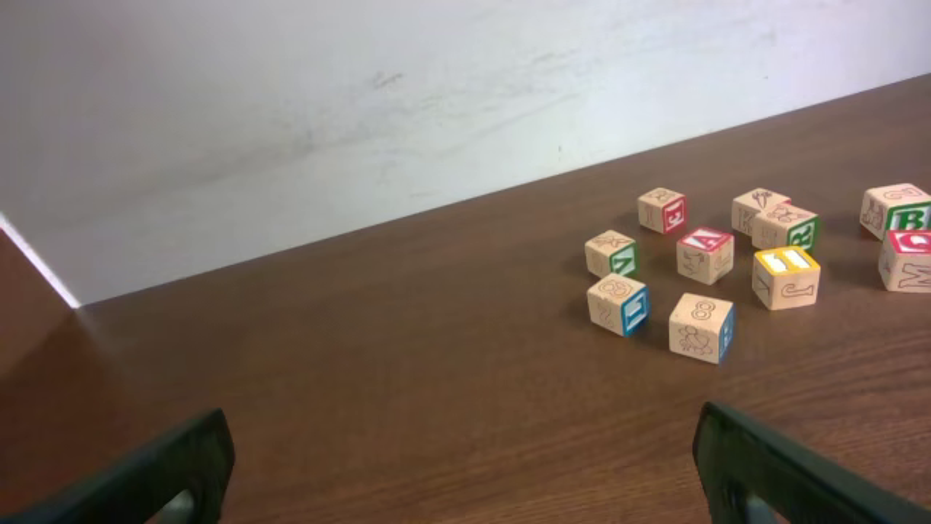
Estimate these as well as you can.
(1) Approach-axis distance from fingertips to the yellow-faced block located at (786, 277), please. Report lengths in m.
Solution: Approximately 0.206 meters.
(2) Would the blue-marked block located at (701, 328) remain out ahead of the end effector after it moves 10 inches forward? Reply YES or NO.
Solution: NO.
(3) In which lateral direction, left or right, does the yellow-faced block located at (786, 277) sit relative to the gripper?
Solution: Right.
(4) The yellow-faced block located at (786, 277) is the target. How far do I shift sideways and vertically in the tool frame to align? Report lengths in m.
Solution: Right by 0.213 meters / down by 0.073 meters.
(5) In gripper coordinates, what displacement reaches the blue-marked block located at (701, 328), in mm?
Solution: Right by 145 millimeters / down by 92 millimeters / forward by 173 millimeters.
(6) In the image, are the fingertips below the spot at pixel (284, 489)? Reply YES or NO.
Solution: NO.
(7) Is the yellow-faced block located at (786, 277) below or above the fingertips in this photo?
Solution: Above.
